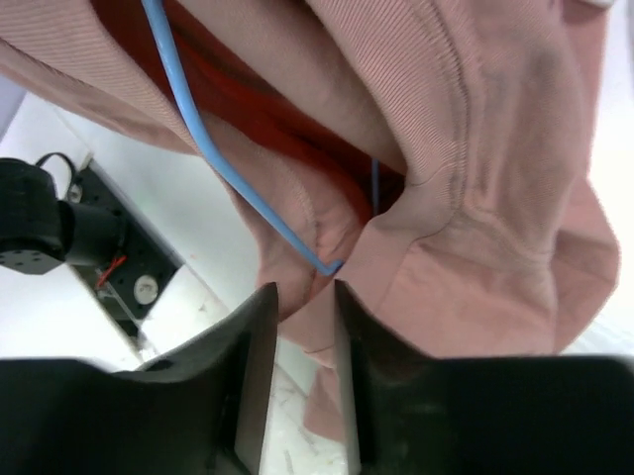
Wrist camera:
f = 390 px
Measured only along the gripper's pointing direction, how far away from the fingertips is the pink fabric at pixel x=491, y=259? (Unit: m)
0.025 metres

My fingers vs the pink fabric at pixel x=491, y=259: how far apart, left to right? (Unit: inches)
right 3.3 inches

